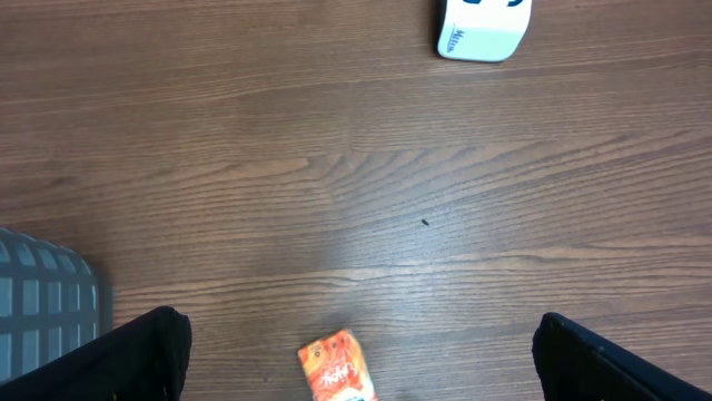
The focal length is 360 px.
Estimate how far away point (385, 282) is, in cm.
36.6
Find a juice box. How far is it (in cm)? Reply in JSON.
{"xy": [337, 369], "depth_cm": 32.0}
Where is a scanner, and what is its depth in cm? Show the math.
Pixel: (482, 26)
Edge pixels: (437, 31), (525, 31)
Apparent span = 525 − 437 = 88 px
Physical span ≈ 9.3 cm
Distance = focal length × physical span ÷ apparent span = 360 × 9.3 ÷ 88 = 38.0 cm
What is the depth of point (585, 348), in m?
0.07
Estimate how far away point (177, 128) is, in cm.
40.1
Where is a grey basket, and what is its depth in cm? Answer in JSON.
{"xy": [45, 301], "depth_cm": 24.7}
